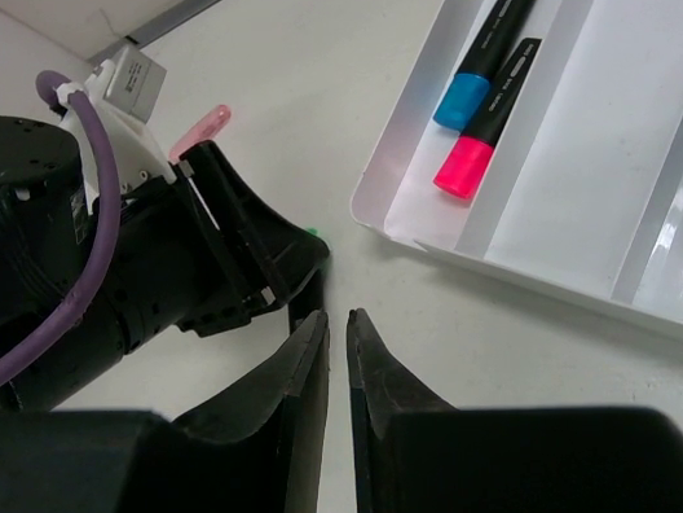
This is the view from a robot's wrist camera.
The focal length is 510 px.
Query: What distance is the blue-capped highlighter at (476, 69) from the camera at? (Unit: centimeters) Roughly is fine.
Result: approx. 31 cm
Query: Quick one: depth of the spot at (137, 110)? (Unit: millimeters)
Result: approx. 262 mm
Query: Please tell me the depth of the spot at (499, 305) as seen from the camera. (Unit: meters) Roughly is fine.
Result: approx. 0.27 m
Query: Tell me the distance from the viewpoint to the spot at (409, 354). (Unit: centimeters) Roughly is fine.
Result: approx. 30 cm
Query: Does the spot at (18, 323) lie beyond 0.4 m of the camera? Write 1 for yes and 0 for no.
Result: 0
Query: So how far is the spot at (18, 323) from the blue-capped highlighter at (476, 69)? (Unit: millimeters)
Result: approx. 275 mm
